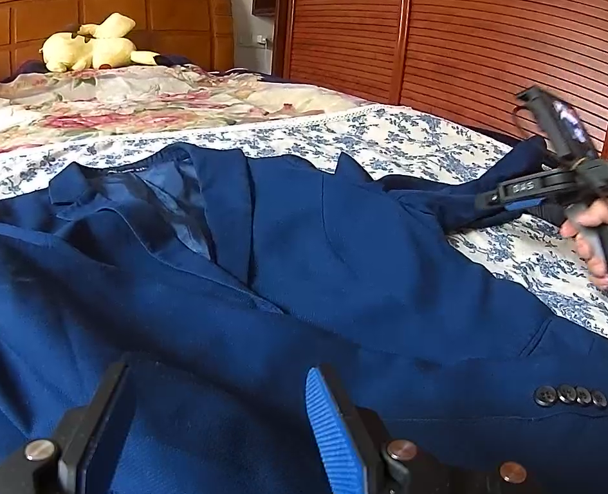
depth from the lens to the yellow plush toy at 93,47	127.2 centimeters
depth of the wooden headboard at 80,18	131.3 centimeters
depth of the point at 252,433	13.3 centimeters
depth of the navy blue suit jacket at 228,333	21.5 centimeters
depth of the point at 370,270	31.5 centimeters
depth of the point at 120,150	55.3 centimeters
